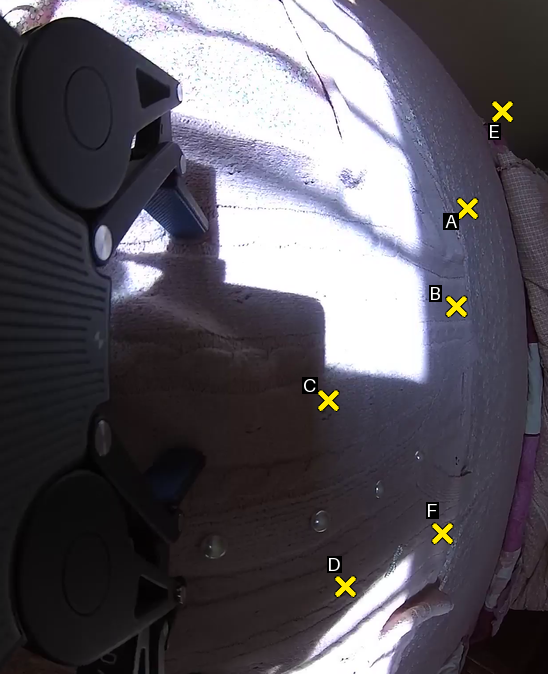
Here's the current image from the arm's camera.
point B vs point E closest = point B
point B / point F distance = 270 mm
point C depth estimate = 190 mm
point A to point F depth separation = 108 mm
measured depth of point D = 197 mm
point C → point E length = 2466 mm
